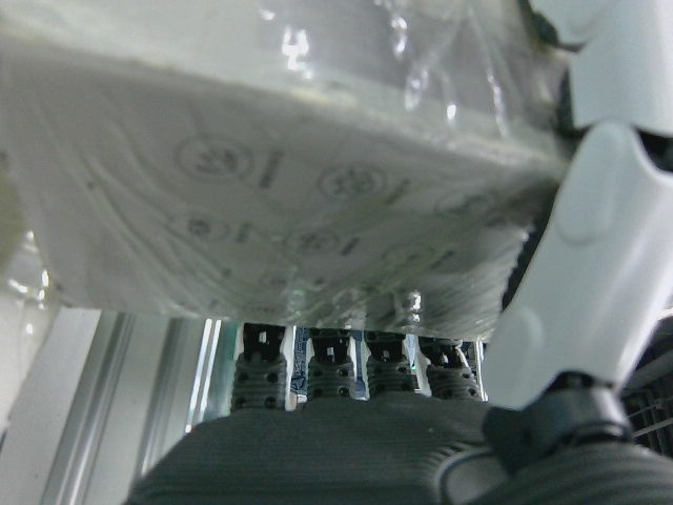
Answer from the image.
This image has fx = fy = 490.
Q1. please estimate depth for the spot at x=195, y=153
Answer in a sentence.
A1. The spot at x=195, y=153 is at a depth of 79mm.

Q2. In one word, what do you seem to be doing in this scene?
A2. Grasping

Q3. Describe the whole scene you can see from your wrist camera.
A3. A pale package in shiny clear plastic, printed with faint round symbols, fills much of the upper view. Below it are the black segmented fingers and dark palm of a robotic hand, with a white thumb-like part on the right. A silvery grooved metal strip runs along the lower left, and part of a dark, grid-like structure shows at the far right.

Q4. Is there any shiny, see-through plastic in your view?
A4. Yes, there is.

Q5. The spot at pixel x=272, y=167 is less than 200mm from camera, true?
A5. Yes.

